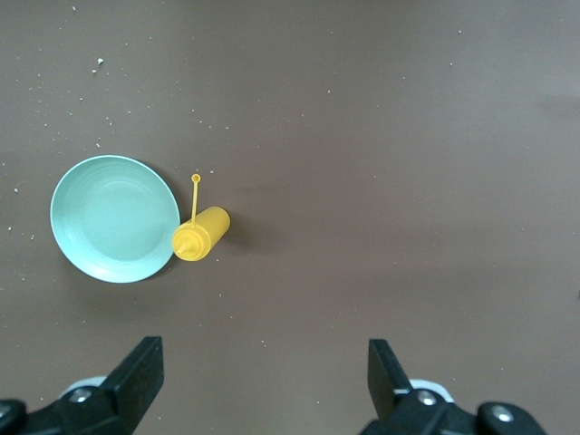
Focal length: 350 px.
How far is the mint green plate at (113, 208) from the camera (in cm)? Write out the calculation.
Real size ≈ 19.5 cm
Opposite edges: (99, 278), (128, 159)
Apparent size = sqrt((128 - 99)^2 + (278 - 159)^2) = 122 px
Distance = focal length * real size / apparent size = 350 * 19.5 / 122 = 55.9 cm
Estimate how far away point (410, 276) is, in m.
0.576
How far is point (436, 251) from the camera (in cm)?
56.9
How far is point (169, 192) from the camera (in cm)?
52.4
